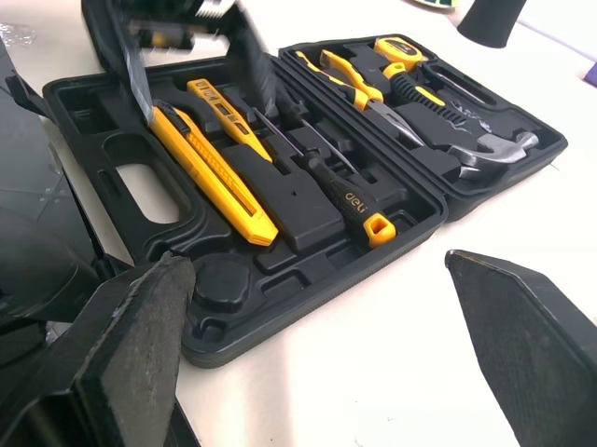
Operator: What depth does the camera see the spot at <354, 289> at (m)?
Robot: approx. 0.216 m
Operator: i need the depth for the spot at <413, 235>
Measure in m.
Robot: approx. 0.218 m
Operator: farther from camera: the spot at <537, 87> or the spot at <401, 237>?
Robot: the spot at <537, 87>
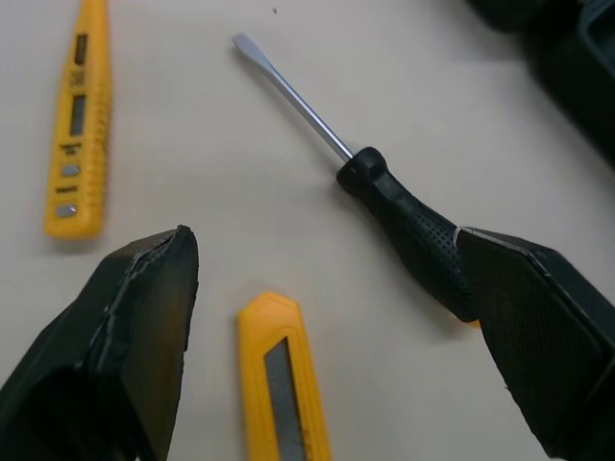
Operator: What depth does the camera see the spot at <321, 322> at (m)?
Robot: approx. 0.139 m
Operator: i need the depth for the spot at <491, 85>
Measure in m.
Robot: approx. 0.182 m
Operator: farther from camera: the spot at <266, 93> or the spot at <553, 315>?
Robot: the spot at <266, 93>
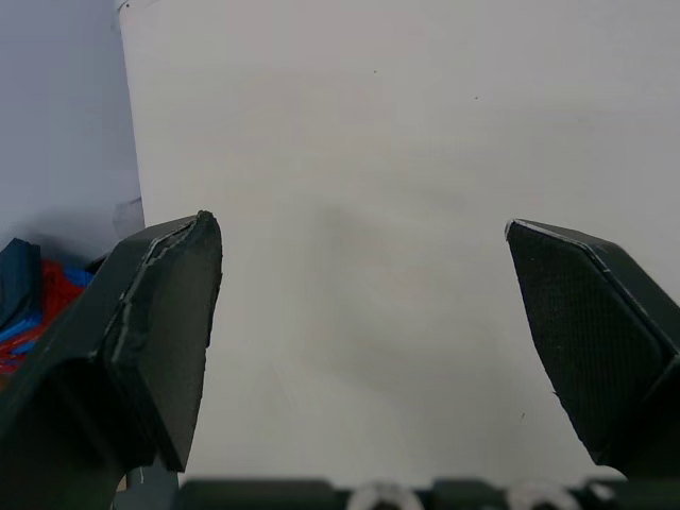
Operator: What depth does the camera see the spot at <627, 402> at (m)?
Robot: approx. 0.062 m
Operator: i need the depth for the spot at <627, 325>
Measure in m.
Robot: approx. 0.061 m
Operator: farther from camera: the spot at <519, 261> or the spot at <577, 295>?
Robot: the spot at <519, 261>
